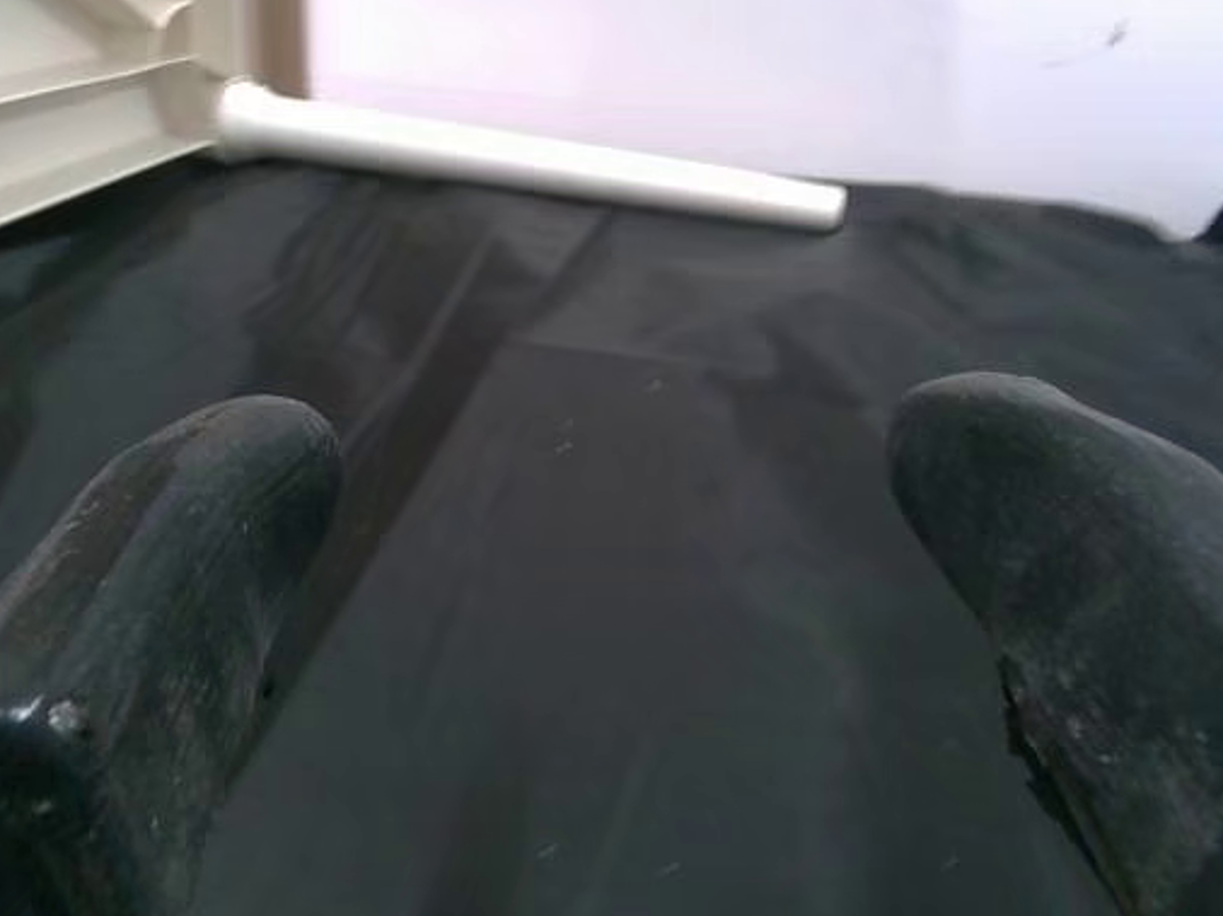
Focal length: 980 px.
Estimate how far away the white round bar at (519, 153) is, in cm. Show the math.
Real size ≈ 35.8 cm
Edge pixels: (219, 118), (843, 192)
Size in the image = √((843 - 219)² + (192 - 118)²) = 628 px
Depth = focal length × real size / size in the image = 980 × 35.8 / 628 = 55.9 cm
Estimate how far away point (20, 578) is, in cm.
6.6
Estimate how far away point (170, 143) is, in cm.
53.5
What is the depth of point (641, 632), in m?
0.228
